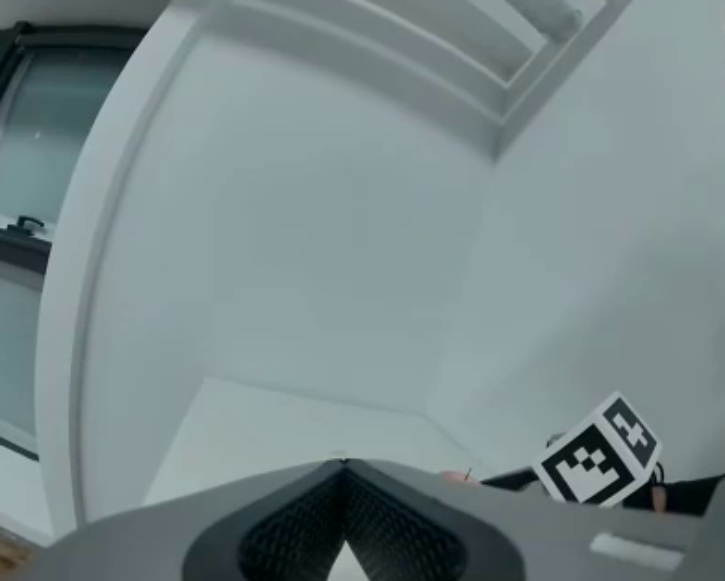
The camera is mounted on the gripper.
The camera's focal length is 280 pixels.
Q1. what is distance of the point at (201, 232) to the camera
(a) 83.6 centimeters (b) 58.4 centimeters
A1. (b) 58.4 centimeters

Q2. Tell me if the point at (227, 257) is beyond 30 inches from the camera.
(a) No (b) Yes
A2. (a) No

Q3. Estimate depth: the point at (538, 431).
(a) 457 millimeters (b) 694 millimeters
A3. (a) 457 millimeters

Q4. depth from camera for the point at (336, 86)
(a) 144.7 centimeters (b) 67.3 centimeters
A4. (b) 67.3 centimeters

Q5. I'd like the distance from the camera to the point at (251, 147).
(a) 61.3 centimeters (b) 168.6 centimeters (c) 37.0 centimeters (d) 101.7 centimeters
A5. (a) 61.3 centimeters

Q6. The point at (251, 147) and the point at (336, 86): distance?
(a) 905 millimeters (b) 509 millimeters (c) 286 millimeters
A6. (c) 286 millimeters

